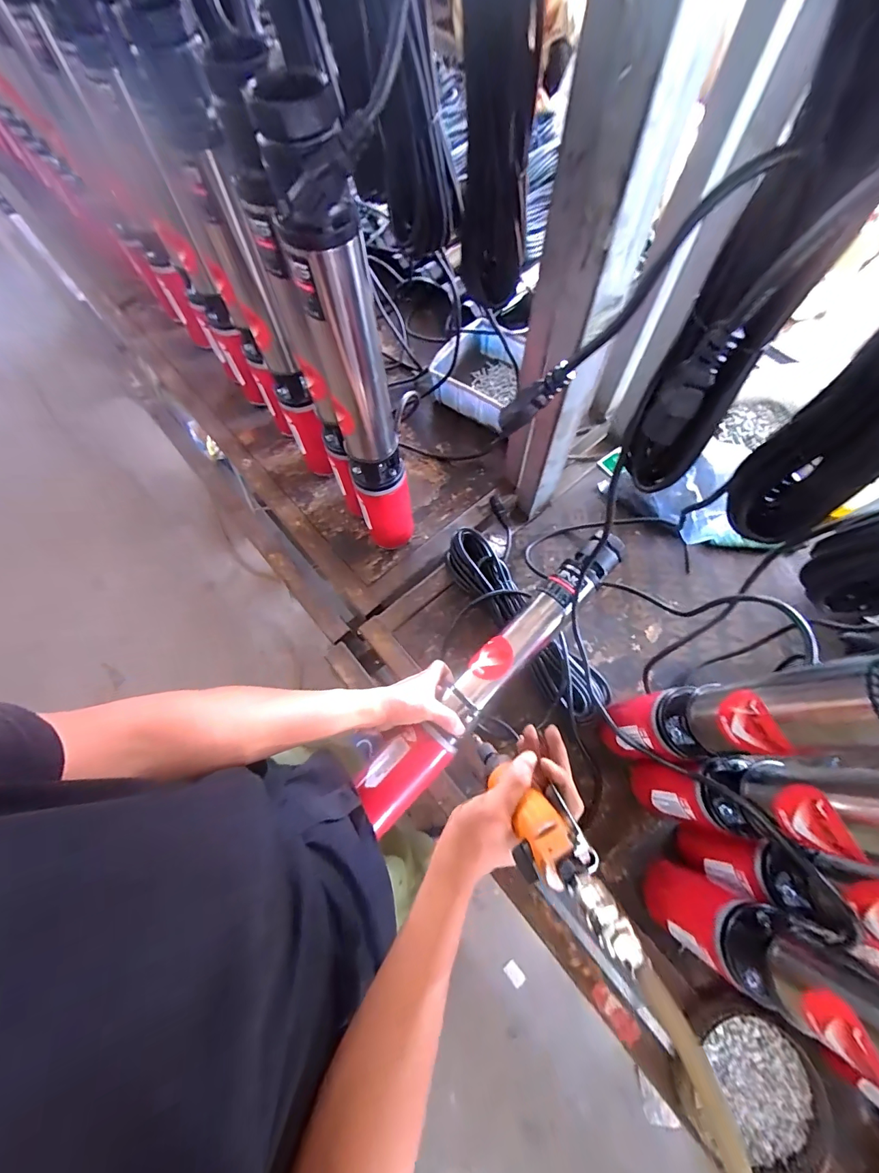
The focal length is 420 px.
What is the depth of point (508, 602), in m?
0.609
